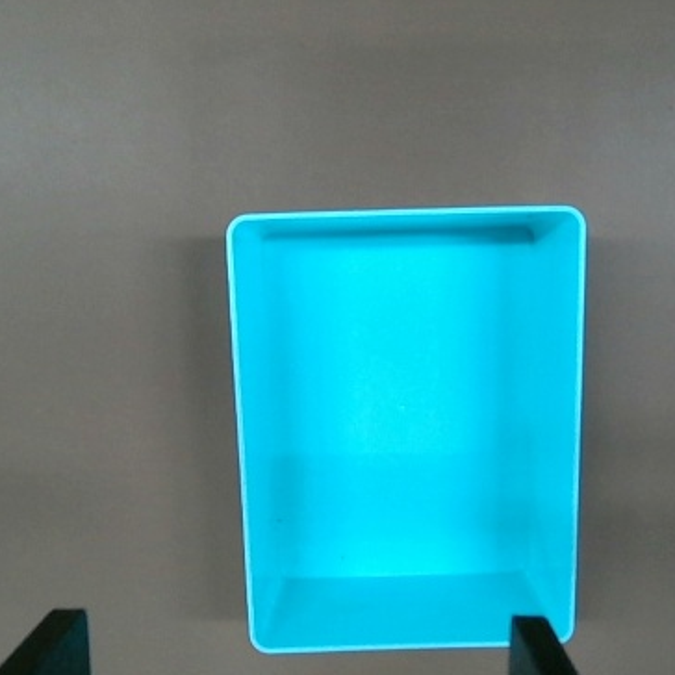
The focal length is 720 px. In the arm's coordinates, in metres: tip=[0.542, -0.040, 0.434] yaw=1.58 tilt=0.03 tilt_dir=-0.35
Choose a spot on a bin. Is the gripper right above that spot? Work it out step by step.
Bin: at (405, 217)
Going straight down, the gripper lands at: (341, 360)
Error right in the picture ≈ 0.047 m
Error up in the picture ≈ 0.111 m
Picture right, in the arm's axes = (cos(yaw), sin(yaw)) = (cos(1.58), sin(1.58)) = (-0.009, 1.000)
Picture up, in the arm's axes = (-sin(yaw), cos(yaw)) = (-1.000, -0.009)
Move = error right × picture right + error up × picture up = 0.047 × (-0.009, 1.000) + 0.111 × (-1.000, -0.009) = (-0.111, 0.046) m
Goal = tip + move = (0.542, -0.040) + (-0.111, 0.046) = (0.431, 0.006) m
Length of the move = √((-0.111)² + 0.046²) = 0.120 m
Lined up (within 0.02 m)? 0.120 ≥ 0.02, so no
